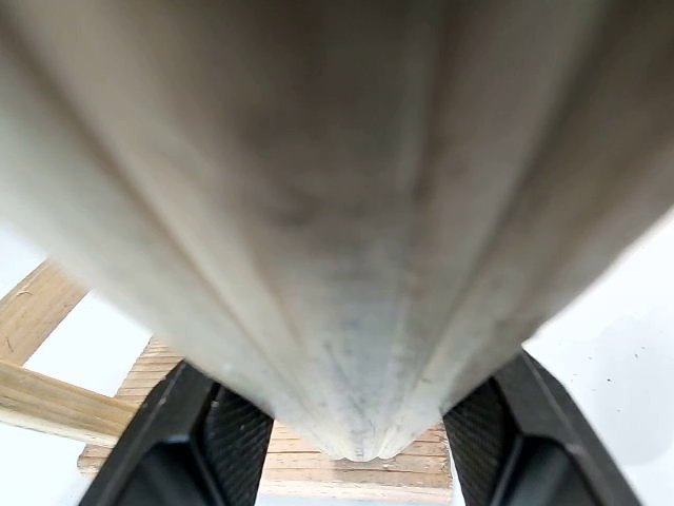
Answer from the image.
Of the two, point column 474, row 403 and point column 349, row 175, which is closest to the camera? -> point column 349, row 175
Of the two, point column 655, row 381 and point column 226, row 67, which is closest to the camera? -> point column 226, row 67
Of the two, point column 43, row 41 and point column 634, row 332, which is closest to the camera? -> point column 43, row 41
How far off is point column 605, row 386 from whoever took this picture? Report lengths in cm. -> 21.2 cm
